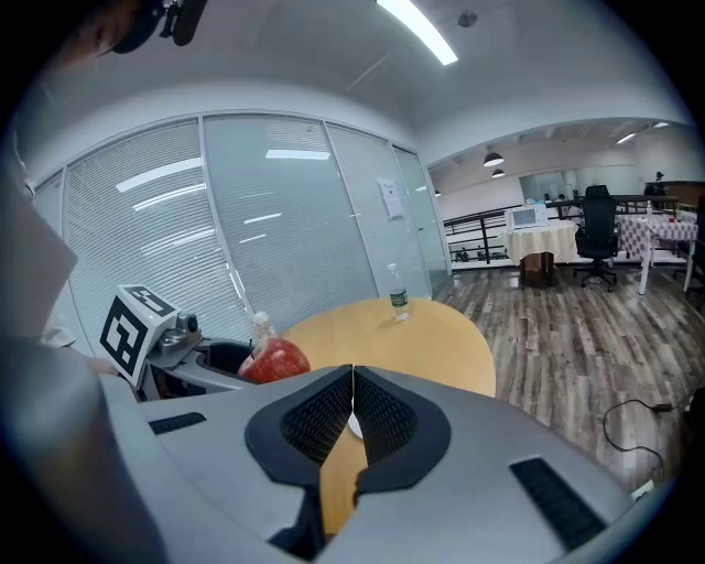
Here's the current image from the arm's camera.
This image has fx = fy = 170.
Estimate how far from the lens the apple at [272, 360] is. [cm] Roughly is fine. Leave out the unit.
14
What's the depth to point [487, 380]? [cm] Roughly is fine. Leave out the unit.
27
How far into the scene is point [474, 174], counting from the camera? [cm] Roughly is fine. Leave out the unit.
310
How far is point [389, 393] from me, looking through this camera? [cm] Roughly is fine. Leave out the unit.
7
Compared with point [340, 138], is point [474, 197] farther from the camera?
yes
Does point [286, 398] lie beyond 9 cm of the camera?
no
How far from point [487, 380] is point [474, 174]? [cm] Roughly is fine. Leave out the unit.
482
